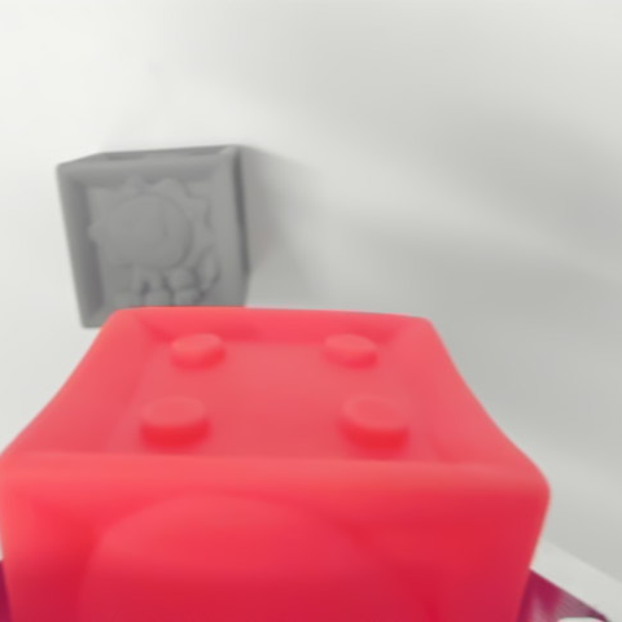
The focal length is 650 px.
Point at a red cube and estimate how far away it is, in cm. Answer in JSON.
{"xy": [233, 465], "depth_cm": 6.7}
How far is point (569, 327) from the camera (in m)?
0.276
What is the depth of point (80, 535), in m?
0.068
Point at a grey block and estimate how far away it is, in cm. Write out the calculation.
Location: (153, 217)
Opposite edges: (69, 244), (242, 218)
Size in the image = √((242 − 69)² + (244 − 218)²) = 175 px
Real size ≈ 5.7 cm
Depth = focal length × real size / size in the image = 650 × 5.7 / 175 = 21.2 cm
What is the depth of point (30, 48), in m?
0.247
